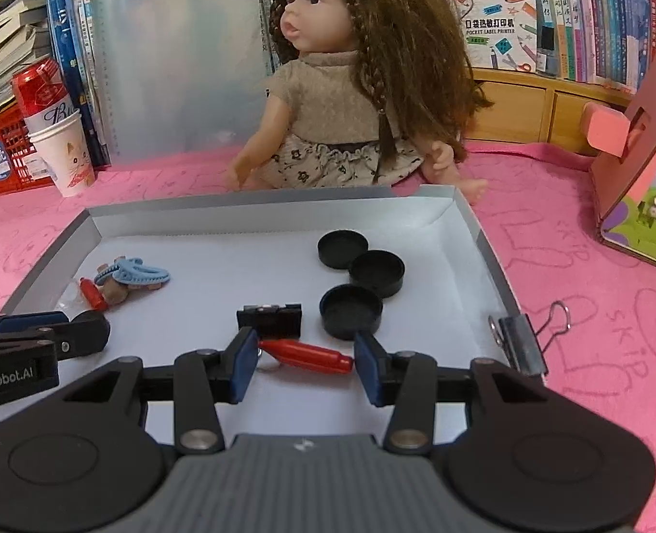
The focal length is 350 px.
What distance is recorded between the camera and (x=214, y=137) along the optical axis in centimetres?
38.4

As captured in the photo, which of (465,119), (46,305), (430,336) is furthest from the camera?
(465,119)

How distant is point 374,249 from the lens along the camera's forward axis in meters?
0.23

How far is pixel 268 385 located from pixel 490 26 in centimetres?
39.1

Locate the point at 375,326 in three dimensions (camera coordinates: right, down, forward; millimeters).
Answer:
(25, 32, 186)

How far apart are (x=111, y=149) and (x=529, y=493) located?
1.624 ft

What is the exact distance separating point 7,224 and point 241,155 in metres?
0.35

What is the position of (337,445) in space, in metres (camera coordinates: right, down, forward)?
(0.002, 0.031, 0.057)

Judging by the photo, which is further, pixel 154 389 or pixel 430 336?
pixel 430 336

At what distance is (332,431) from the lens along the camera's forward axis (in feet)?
0.49

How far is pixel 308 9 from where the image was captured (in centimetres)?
22.1

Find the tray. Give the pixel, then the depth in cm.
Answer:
(488, 252), 19.0 cm

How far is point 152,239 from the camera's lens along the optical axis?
0.870 ft

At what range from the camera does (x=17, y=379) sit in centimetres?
8.9

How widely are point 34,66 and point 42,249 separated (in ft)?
0.70

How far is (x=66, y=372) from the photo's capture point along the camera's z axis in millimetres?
169

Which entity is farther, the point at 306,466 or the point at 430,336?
the point at 430,336

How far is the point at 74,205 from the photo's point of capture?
1.142ft
